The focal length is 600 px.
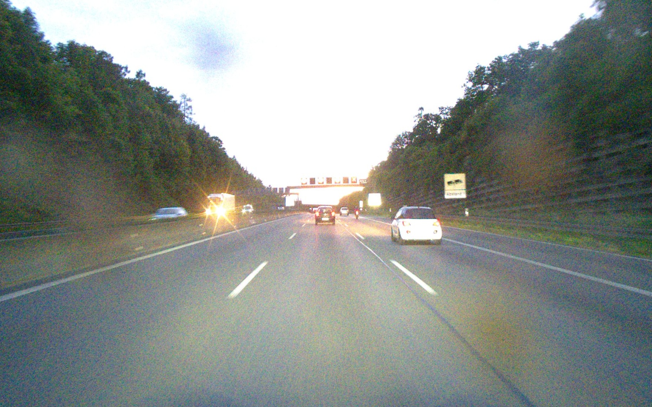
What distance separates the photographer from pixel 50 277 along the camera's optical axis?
41.9 feet

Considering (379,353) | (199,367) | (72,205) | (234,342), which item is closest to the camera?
(199,367)

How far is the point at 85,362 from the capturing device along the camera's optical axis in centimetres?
589

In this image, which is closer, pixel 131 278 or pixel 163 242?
pixel 131 278

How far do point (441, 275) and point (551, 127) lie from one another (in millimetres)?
30367

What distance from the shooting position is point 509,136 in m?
50.8

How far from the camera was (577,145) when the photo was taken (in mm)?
35127

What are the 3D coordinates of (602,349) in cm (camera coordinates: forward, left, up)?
(630, -293, -148)

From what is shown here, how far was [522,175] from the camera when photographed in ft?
143

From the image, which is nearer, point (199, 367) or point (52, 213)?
point (199, 367)

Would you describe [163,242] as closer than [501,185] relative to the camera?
Yes

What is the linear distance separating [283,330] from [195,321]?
135 centimetres

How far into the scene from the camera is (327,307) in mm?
9022

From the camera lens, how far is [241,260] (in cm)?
1676

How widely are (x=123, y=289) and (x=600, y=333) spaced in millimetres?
7995

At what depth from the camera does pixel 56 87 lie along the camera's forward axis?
254 feet

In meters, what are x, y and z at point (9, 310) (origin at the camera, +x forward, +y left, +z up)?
(8.82, 4.60, -1.49)

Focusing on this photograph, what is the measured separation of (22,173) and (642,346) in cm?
7719

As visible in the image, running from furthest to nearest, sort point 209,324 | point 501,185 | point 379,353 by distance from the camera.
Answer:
point 501,185
point 209,324
point 379,353

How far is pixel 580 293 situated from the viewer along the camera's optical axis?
10.2m

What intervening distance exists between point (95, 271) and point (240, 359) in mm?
9115

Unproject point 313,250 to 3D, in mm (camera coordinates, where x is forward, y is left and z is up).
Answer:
(20245, 406, -1497)

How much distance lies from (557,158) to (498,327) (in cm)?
3326
